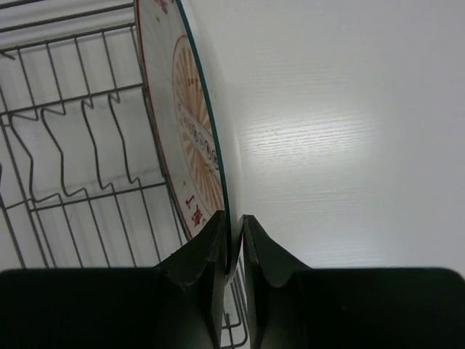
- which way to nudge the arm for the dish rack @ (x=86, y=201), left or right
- left
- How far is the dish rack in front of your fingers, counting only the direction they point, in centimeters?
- around 12.1 centimetres
